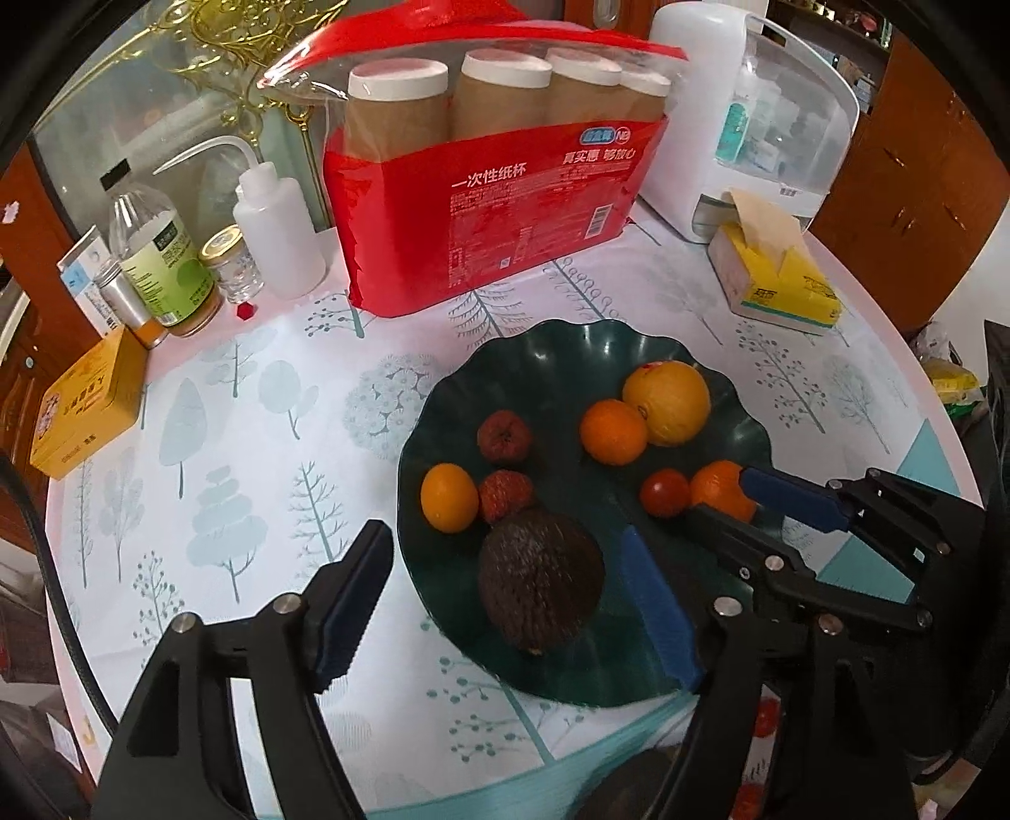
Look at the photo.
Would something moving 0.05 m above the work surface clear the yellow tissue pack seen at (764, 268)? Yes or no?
No

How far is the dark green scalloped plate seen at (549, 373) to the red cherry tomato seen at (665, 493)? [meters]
0.108

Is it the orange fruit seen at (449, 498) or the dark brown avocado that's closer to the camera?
dark brown avocado

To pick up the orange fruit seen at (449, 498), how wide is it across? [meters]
0.030

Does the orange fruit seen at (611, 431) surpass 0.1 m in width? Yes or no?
No

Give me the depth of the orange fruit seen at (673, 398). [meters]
0.211

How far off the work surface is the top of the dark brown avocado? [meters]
0.061

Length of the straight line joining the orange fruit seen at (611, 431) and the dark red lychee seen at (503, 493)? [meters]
0.068

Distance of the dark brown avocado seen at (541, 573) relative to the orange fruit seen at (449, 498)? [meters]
0.064

